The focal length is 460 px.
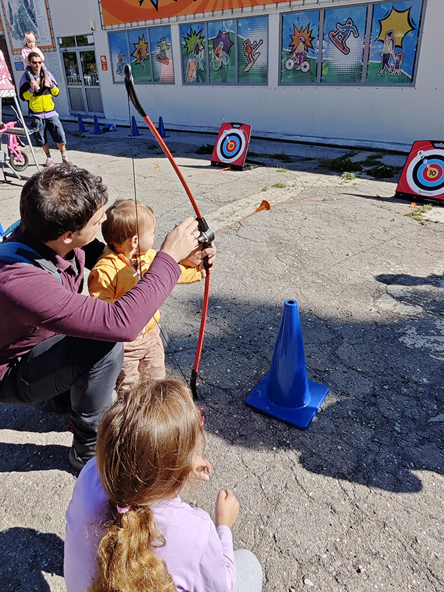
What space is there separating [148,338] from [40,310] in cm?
85

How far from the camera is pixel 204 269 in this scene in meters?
2.33

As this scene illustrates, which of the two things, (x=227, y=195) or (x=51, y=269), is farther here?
(x=227, y=195)

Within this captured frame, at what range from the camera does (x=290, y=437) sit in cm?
248

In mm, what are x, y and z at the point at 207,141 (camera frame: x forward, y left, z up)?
(10131, 326, 3547)

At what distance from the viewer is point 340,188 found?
6406mm

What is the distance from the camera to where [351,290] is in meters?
3.79

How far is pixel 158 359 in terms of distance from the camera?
2522 millimetres

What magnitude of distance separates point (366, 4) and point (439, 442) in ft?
27.0

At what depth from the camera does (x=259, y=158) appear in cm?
828

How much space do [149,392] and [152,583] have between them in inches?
16.3

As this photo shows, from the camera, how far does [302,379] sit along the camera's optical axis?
258cm

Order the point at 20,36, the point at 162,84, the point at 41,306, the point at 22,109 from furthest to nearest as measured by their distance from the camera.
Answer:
1. the point at 20,36
2. the point at 162,84
3. the point at 22,109
4. the point at 41,306

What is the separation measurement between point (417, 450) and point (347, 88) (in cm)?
792

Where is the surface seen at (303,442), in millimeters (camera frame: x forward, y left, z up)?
(2450, -412, -731)

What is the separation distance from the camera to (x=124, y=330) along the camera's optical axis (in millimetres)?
1732

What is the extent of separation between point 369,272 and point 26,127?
6137mm

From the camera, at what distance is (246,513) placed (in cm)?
210

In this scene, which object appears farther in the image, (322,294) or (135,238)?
(322,294)

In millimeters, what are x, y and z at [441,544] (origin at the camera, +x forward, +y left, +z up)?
(1987, -878, -980)

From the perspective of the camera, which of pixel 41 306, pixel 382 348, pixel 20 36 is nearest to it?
pixel 41 306

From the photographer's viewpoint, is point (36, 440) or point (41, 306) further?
point (36, 440)

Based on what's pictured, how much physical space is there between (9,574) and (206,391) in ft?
4.19
